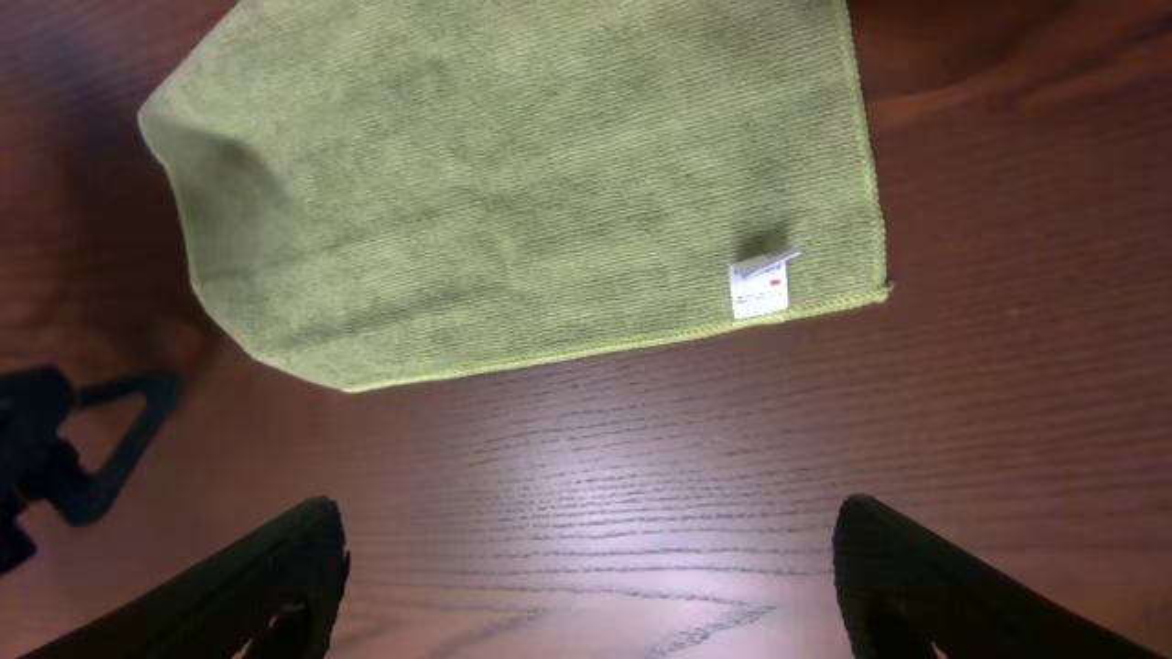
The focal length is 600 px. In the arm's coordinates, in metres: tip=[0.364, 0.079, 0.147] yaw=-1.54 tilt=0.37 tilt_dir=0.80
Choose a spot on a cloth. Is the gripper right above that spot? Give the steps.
Cloth: pixel (482, 176)
Where the gripper would land: (683, 351)
Error right in the picture ~ -0.088 m
Error up in the picture ~ 0.072 m
Picture right, in the arm's axes = (cos(yaw), sin(yaw)) = (cos(-1.54), sin(-1.54)) = (0.031, -1.000)
Picture up, in the arm's axes = (-sin(yaw), cos(yaw)) = (1.000, 0.031)
Move = error right * picture right + error up * picture up = -0.088 * (0.031, -1.000) + 0.072 * (1.000, 0.031) = (0.069, 0.090) m
Target = tip + move = (0.364, 0.079) + (0.069, 0.090) = (0.433, 0.169) m
Distance to move = sqrt(0.069**2 + 0.090**2) = 0.113 m
Lined up (within 0.02 m)? 0.113 >= 0.02, so no
